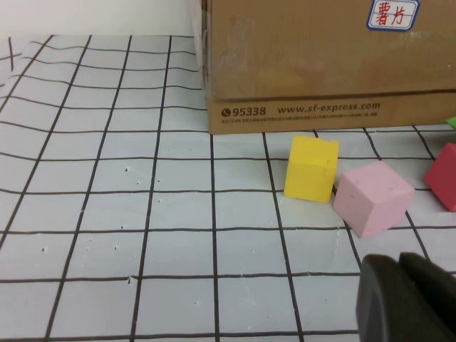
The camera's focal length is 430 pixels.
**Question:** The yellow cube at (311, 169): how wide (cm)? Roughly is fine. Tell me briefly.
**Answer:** For the yellow cube at (311, 169), the width is 4 centimeters.

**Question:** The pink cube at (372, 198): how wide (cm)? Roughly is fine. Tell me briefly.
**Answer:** For the pink cube at (372, 198), the width is 5 centimeters.

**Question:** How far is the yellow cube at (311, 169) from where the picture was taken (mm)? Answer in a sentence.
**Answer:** Seen from the camera, the yellow cube at (311, 169) lies at a depth of 320 millimeters.

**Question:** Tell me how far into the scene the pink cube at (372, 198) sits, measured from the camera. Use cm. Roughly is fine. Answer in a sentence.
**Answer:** From the lens, the pink cube at (372, 198) is about 29 centimeters away.

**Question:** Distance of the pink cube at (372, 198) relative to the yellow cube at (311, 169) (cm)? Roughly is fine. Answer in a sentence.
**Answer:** The 3D distance between the yellow cube at (311, 169) and the pink cube at (372, 198) comes to 5 centimeters.

